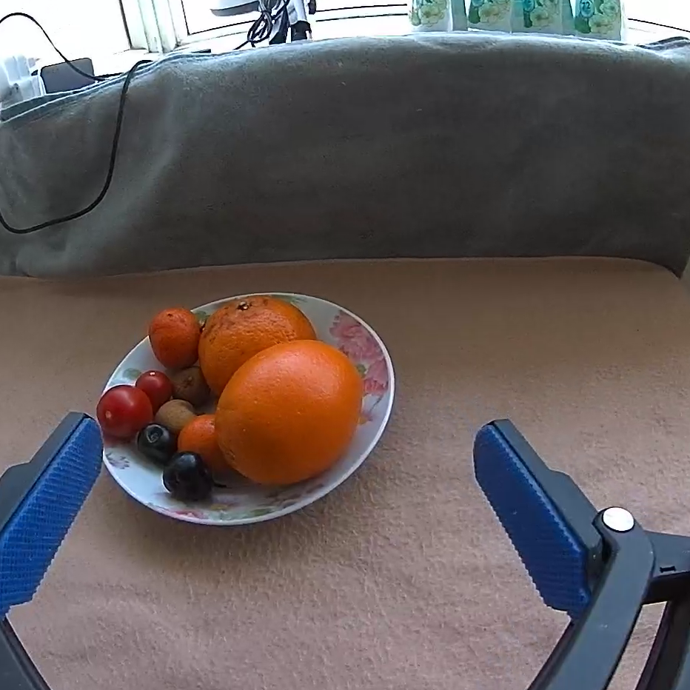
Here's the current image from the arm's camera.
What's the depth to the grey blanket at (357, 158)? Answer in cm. 31.7
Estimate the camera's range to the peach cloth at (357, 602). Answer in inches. 6.6
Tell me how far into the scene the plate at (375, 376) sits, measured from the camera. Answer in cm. 25.4
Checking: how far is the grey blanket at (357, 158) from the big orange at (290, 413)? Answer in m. 0.202
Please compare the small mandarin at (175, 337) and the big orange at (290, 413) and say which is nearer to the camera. big orange
